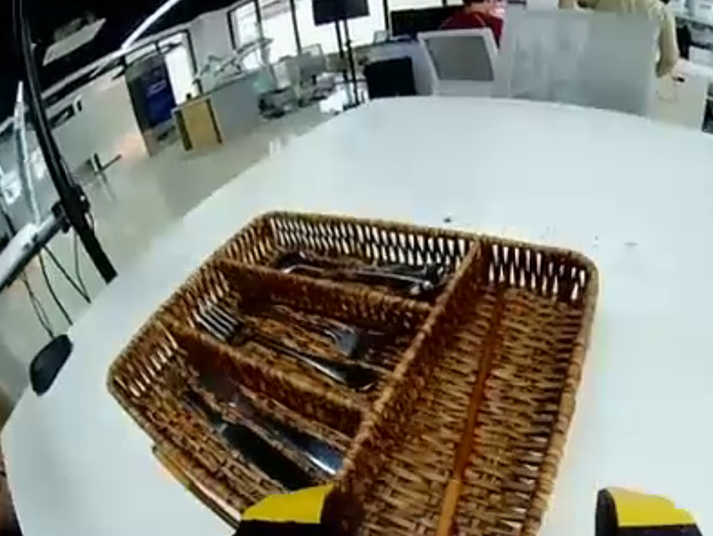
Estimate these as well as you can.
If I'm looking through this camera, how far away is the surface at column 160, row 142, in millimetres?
5810
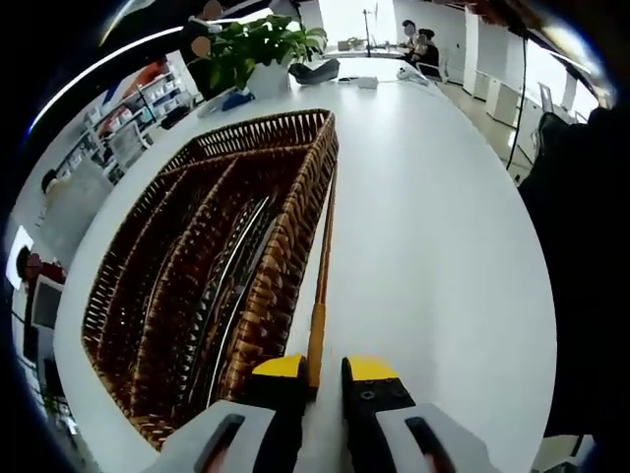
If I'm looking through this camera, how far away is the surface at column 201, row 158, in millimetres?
282
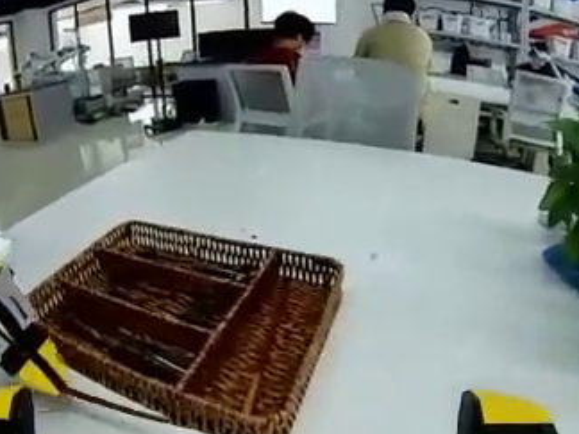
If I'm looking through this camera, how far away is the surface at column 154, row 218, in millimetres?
681
